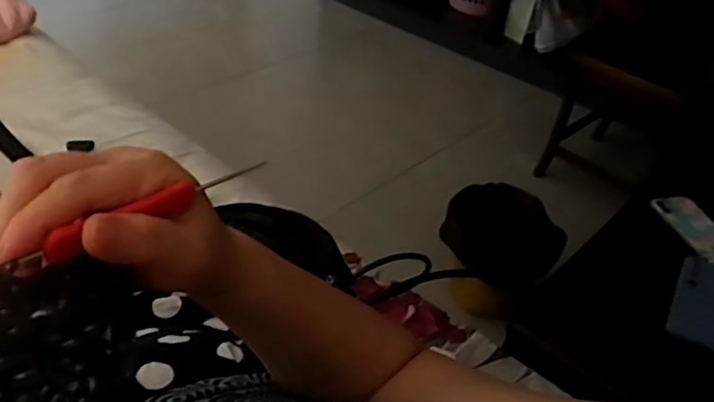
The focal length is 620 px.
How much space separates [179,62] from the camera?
82.83 inches

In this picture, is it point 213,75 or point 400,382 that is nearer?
point 400,382

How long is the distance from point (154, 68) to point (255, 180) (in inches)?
19.95

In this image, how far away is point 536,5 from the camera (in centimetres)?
245.5

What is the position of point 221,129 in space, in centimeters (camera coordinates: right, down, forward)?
(-47.7, -25.2, 218.5)

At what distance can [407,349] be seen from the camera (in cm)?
42.1

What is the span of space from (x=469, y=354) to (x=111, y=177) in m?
0.532

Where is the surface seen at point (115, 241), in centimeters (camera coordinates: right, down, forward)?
(-9.1, 1.5, 23.4)

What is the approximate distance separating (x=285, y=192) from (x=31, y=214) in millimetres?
1993

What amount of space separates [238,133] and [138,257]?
79.30 inches

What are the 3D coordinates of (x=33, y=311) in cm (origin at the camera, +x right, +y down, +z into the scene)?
(-12.1, 4.2, 23.2)

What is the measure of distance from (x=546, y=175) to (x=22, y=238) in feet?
5.995

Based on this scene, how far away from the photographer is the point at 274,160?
2.206m

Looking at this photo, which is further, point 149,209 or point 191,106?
point 191,106

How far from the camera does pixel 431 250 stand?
2.053 m

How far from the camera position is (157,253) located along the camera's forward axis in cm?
24.7

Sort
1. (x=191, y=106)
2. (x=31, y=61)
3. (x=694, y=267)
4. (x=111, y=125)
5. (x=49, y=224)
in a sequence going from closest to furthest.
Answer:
1. (x=49, y=224)
2. (x=694, y=267)
3. (x=111, y=125)
4. (x=31, y=61)
5. (x=191, y=106)

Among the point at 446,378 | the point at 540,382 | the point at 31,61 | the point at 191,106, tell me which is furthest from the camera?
the point at 191,106

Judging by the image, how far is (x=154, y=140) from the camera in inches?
37.35

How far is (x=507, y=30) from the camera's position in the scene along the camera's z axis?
2566 millimetres

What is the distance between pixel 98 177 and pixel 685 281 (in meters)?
0.819

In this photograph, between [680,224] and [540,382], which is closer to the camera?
[540,382]

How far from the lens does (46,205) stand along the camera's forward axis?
230mm
